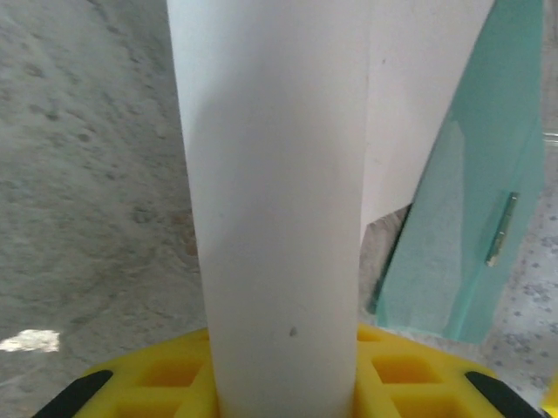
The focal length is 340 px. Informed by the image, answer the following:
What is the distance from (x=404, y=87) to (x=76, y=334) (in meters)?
0.190

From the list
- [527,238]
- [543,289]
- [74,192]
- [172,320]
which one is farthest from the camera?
[543,289]

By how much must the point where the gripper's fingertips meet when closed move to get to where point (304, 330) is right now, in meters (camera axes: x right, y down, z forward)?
(0.002, -0.017, -0.042)

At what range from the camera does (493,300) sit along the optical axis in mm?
550

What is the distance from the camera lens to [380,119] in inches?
7.16

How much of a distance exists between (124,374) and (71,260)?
4.6 centimetres

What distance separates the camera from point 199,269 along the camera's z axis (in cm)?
12.4

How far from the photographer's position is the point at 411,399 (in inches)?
2.22

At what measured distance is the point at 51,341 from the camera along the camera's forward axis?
9.5 centimetres

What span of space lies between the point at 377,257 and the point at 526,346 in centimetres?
71.9

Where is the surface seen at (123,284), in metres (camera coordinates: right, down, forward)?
(-0.050, 0.023, 0.106)

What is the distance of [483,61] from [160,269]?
0.284 metres

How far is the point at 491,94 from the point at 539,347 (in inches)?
25.95

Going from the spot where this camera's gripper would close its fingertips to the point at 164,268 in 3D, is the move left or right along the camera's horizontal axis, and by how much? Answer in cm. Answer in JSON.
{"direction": "left", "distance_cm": 4.1}

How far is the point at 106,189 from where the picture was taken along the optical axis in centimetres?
9.5

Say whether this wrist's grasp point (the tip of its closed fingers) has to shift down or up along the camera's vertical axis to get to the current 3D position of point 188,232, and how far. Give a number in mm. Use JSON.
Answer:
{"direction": "up", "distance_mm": 27}

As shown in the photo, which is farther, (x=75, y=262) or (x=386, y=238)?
(x=386, y=238)

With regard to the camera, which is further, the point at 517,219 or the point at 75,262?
the point at 517,219

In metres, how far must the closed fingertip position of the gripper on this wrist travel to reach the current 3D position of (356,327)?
0.040

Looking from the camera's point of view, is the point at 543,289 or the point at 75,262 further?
the point at 543,289

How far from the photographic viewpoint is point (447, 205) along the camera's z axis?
28.7 cm

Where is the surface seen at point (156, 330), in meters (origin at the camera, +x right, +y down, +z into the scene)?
(-0.044, 0.042, 0.118)

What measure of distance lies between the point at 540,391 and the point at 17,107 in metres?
0.918

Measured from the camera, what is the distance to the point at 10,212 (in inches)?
3.19

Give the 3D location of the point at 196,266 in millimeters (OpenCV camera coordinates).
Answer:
(-31, 20, 124)

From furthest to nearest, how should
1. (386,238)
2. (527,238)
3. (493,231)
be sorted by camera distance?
(527,238) → (493,231) → (386,238)

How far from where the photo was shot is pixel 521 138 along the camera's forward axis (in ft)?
1.356
